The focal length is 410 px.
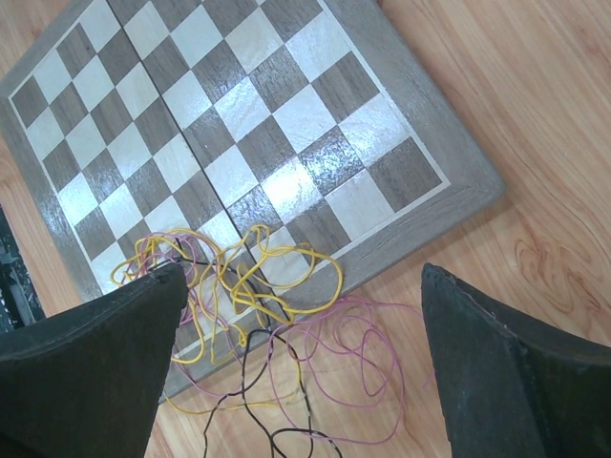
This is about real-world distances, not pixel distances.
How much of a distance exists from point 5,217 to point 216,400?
10.52 inches

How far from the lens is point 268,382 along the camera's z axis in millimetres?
284

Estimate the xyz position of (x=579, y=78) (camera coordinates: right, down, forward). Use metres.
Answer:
(0.147, -0.081, 0.214)

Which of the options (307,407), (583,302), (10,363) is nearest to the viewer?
(10,363)

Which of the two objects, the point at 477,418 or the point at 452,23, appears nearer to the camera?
the point at 477,418

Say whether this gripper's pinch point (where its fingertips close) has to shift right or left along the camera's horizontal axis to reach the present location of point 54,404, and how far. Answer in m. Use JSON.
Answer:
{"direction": "left", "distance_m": 0.044}

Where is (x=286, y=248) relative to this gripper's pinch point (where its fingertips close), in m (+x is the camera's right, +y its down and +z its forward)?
(-0.009, -0.005, 0.099)

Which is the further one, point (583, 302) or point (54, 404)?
point (583, 302)

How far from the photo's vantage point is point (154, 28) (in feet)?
0.918

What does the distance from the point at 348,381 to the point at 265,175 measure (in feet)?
0.465

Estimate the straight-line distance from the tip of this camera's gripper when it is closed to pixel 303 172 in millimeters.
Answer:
107

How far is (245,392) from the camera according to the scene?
29.1cm

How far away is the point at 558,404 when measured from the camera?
6.1 centimetres

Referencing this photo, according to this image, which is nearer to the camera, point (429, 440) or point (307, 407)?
point (429, 440)

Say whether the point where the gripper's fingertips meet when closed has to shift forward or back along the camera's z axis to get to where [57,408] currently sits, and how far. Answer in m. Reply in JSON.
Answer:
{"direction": "back", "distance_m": 0.071}

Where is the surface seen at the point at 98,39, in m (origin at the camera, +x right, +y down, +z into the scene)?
(-0.150, -0.138, 0.298)

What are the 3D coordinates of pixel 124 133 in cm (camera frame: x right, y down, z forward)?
(-12.8, -6.8, 29.1)

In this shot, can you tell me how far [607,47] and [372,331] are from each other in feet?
0.669

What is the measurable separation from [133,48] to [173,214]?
0.397 ft

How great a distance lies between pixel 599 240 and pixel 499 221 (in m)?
0.050

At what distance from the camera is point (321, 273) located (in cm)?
24.1

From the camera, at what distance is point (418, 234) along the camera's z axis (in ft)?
0.726

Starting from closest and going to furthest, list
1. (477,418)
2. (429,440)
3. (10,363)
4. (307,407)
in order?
(10,363), (477,418), (429,440), (307,407)

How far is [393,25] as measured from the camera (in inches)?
8.87

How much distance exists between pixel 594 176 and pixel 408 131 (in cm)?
10.2

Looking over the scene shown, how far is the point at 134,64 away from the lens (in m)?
0.287

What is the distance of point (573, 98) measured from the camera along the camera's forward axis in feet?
0.705
